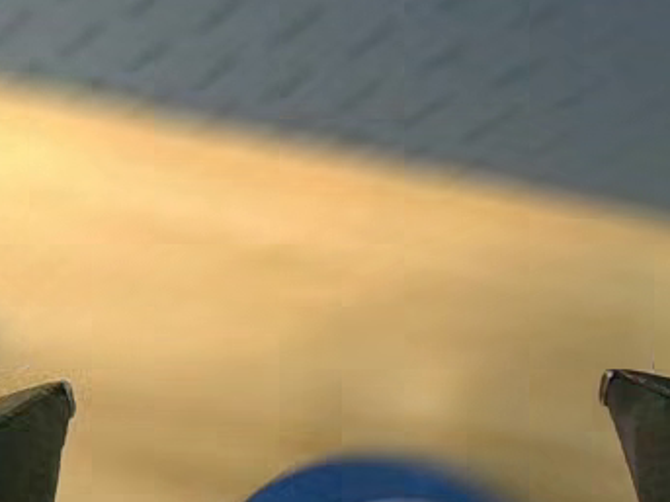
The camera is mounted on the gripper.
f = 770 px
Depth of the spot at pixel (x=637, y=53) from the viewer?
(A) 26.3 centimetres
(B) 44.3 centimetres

(A) 26.3 centimetres

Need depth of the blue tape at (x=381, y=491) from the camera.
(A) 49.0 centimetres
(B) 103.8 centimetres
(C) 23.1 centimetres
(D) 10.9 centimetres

(C) 23.1 centimetres

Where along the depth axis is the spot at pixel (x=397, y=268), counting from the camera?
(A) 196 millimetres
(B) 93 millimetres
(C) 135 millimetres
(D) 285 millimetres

(D) 285 millimetres

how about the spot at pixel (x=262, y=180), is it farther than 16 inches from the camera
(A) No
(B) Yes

(A) No

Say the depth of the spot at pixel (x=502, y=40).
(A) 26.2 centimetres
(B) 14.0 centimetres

(A) 26.2 centimetres

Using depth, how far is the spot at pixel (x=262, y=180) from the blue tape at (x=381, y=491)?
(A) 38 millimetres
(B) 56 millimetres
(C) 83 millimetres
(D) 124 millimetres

(D) 124 millimetres

